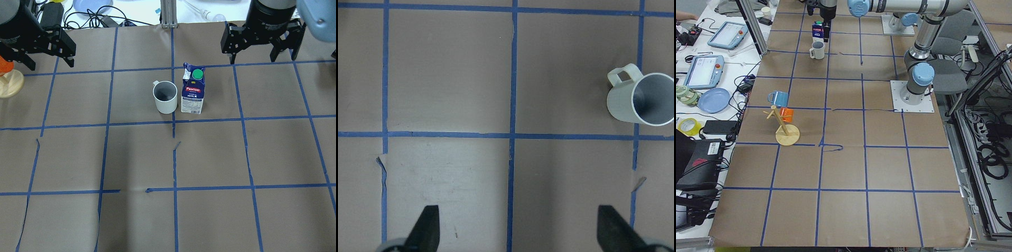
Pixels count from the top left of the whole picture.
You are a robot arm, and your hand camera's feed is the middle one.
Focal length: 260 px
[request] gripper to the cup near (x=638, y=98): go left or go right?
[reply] right
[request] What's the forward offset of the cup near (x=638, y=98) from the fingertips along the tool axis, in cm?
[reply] 35.1
